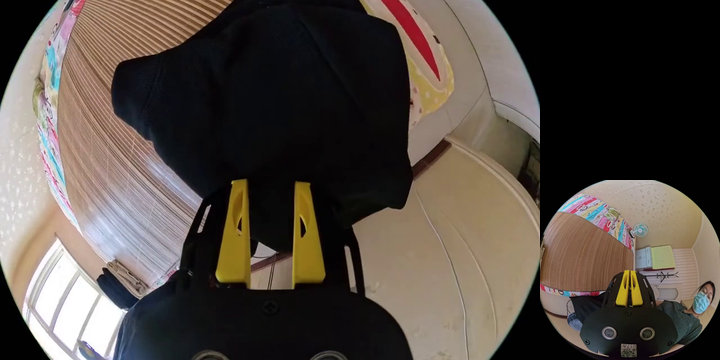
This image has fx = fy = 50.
Report the depth value at the point at (610, 253). (Unit: m) Format: JSON
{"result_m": 0.75}
Distance of the point at (655, 240) from the lens (m)? Format: JSON
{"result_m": 1.90}
Give the depth of the point at (625, 258) relative to the camera. (Unit: m) Format: JSON
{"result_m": 1.07}
From the camera, how far is the point at (655, 232) (m)? Format: JSON
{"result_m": 1.47}
Looking at this photo, what's the depth of the point at (653, 264) (m)? Format: JSON
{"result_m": 2.32}
How far off is the point at (641, 249) from whoever took this picture (m)? Format: JSON
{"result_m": 2.57}
The point at (664, 247) is how far from the camera (m)? Format: JSON
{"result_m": 2.10}
